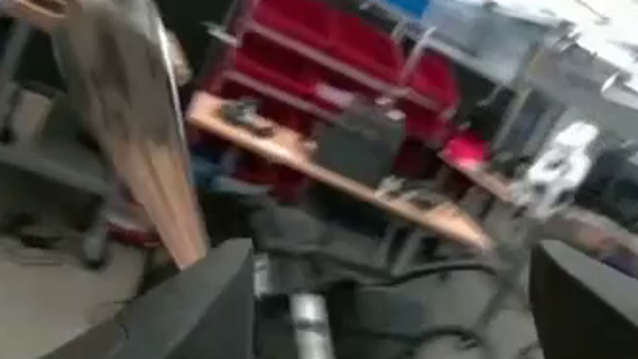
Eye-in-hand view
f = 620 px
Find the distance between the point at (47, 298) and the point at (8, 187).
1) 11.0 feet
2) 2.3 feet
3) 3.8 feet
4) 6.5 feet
2
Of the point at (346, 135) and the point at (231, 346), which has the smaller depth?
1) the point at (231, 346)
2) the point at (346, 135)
1
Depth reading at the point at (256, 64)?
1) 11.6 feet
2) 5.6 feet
1
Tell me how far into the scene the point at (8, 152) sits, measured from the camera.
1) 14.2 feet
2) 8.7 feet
2
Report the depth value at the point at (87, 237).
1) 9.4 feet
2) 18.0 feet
1
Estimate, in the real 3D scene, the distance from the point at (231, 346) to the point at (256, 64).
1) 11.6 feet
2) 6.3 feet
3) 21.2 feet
1
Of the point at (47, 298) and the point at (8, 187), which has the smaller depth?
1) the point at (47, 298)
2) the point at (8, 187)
1
